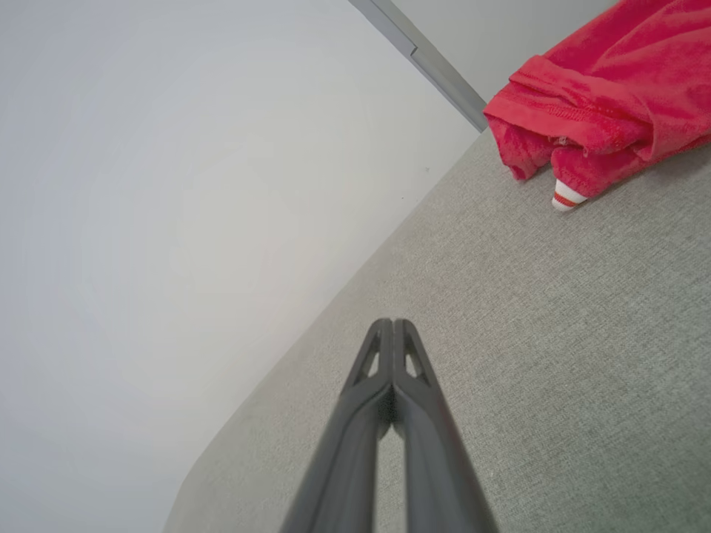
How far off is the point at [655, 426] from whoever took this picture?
0.128 m
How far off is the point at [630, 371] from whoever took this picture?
0.143 m
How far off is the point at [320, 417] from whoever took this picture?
0.329 m
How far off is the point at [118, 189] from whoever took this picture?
0.537 m
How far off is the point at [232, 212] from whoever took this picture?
0.570 m
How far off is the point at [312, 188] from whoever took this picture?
0.573 m
